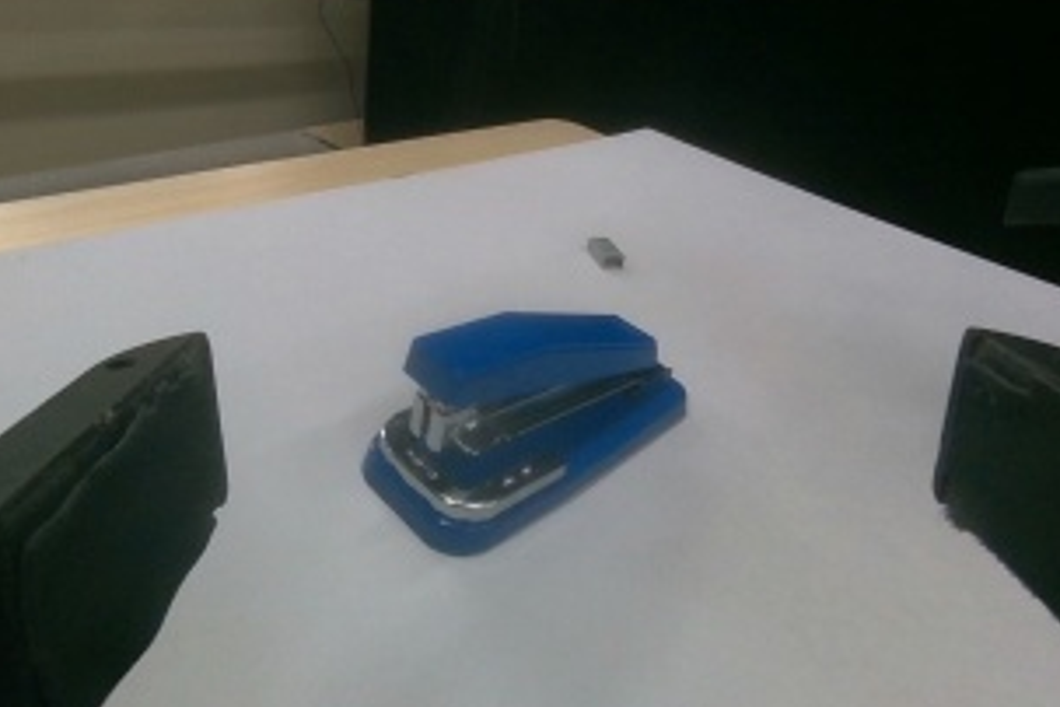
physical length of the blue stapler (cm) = 11.2
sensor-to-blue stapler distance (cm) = 26.5
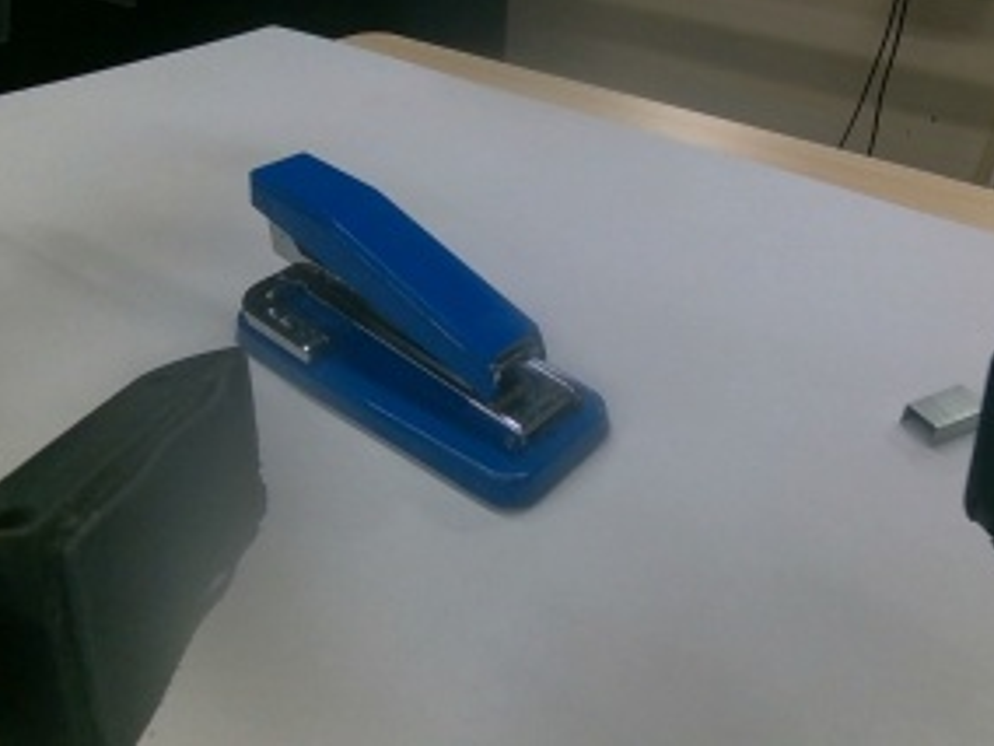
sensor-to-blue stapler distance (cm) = 23.8
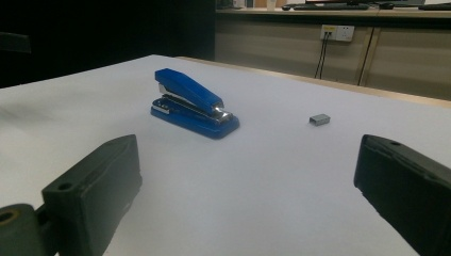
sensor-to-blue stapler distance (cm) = 30.3
